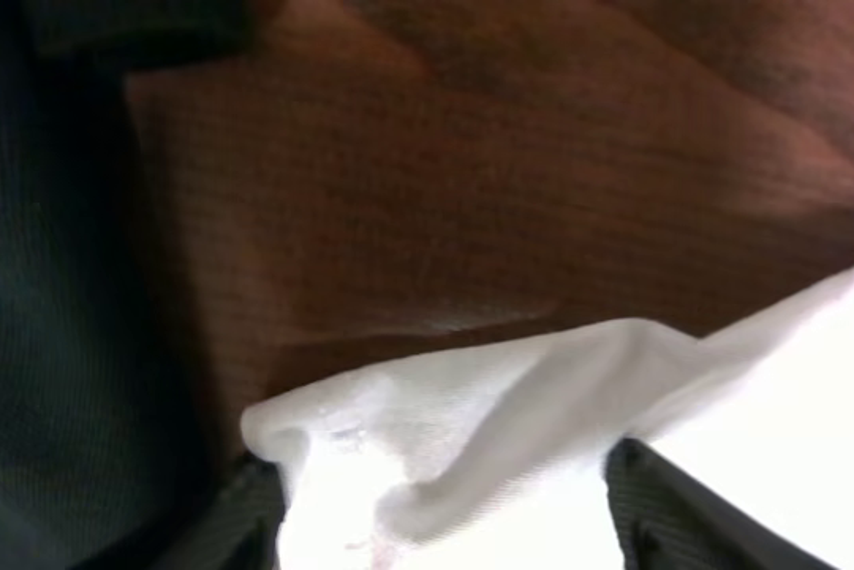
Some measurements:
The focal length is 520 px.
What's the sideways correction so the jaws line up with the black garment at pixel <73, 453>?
That's 6.1 cm left.
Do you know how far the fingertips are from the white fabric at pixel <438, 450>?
About 0.7 cm from the white fabric at pixel <438, 450>.
